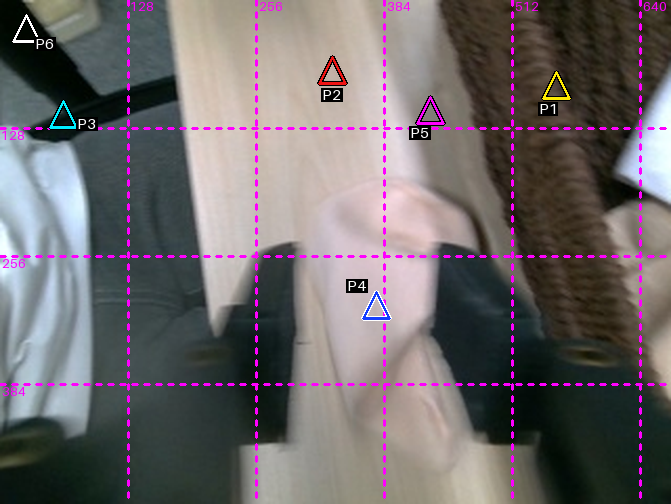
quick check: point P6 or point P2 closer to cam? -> Point P2.
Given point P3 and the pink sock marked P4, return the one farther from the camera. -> Point P3.
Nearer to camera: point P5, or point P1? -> Point P1.
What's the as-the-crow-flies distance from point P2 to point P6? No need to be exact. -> 0.37 m.
